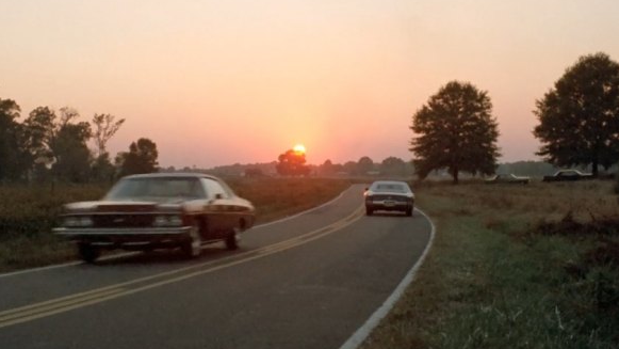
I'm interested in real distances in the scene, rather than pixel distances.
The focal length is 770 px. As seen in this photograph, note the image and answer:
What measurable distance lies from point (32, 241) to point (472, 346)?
1309cm

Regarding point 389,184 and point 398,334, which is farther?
point 389,184

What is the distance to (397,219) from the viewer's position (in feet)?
100

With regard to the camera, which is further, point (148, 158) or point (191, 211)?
point (148, 158)

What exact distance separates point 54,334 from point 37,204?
19.0 meters

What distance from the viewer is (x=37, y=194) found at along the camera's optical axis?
34618 mm

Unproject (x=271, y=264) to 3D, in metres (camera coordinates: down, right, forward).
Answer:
(1.64, -0.71, 14.17)

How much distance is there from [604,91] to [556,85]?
4.44 m

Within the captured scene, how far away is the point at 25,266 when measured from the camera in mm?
13612

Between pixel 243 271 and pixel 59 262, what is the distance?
12.8 feet

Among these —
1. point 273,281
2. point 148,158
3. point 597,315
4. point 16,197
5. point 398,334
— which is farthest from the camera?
point 148,158

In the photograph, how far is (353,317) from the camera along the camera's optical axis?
9031 millimetres

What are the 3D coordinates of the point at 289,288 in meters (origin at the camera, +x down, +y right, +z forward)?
(1.63, -0.29, 11.11)

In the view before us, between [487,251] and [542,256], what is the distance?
3.60ft

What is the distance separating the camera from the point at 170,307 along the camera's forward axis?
30.2 feet

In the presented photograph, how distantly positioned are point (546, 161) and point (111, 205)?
70469mm

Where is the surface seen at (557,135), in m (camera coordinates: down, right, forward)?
(-3.80, 23.83, 76.84)

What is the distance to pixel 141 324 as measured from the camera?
26.6 ft

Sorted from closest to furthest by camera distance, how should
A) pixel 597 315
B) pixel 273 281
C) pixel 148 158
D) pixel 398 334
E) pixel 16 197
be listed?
pixel 398 334
pixel 597 315
pixel 273 281
pixel 16 197
pixel 148 158

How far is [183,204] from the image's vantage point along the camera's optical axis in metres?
14.6

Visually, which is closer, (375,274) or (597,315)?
(597,315)

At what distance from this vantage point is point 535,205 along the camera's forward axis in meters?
35.2

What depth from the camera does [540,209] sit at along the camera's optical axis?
106 ft
